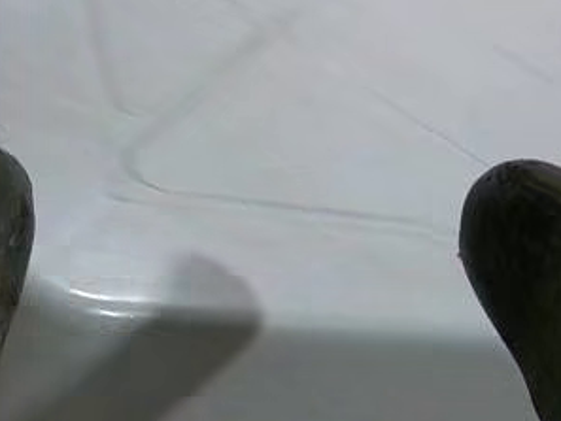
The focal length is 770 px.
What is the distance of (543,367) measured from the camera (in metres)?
0.091

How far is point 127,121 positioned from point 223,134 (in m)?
0.028

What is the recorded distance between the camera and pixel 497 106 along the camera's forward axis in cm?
29.9

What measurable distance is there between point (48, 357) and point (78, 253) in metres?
0.020

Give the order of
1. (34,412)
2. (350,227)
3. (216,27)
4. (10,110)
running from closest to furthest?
1. (34,412)
2. (10,110)
3. (350,227)
4. (216,27)

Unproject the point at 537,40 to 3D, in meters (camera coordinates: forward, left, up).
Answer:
(0.388, -0.127, 0.085)

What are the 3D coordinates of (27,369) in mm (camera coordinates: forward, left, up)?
(147, 49, -31)

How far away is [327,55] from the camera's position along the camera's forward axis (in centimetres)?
27.4

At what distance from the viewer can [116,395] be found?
0.159 meters

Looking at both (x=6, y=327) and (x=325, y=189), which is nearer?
(x=6, y=327)

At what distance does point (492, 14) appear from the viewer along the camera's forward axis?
1.296 ft

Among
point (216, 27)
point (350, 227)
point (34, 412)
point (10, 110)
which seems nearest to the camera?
point (34, 412)

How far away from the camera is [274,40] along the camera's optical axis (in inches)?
10.52

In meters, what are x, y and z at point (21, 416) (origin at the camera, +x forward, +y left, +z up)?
(0.154, 0.052, -0.041)

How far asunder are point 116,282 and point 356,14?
0.207 meters

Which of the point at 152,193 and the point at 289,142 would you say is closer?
the point at 152,193

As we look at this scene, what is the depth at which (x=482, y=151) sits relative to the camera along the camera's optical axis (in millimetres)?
262

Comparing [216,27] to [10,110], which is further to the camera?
[216,27]

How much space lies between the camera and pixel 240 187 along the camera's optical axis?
0.192m

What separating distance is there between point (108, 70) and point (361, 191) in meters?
0.078

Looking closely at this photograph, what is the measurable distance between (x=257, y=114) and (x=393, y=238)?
0.177 feet

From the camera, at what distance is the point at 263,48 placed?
260mm
